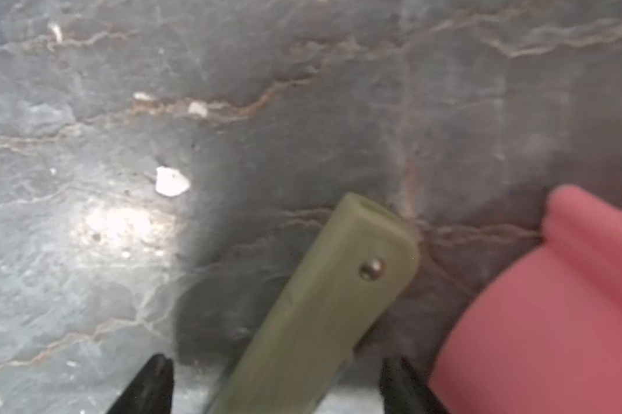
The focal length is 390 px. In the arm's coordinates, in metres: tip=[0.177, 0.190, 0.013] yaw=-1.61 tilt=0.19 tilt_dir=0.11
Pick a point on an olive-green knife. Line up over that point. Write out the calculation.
Olive-green knife: pixel (325, 312)
Spot straight below the gripper: (284, 373)
Gap right in the picture ≈ 0.009 m
Gap up in the picture ≈ 0.018 m
Picture right, in the arm's axes = (cos(yaw), sin(yaw)) = (cos(-1.61), sin(-1.61)) = (-0.039, -0.999)
Picture up, in the arm's axes = (-sin(yaw), cos(yaw)) = (0.999, -0.039)
Move = gap right · picture right + gap up · picture up = 0.009 · (-0.039, -0.999) + 0.018 · (0.999, -0.039) = (0.018, -0.010) m
Target = tip + move = (0.177, 0.190) + (0.018, -0.010) = (0.195, 0.180) m
Distance to move = √(0.018² + (-0.010)²) = 0.021 m
Already lined up (within 0.02 m)? 0.021 ≥ 0.02, so no
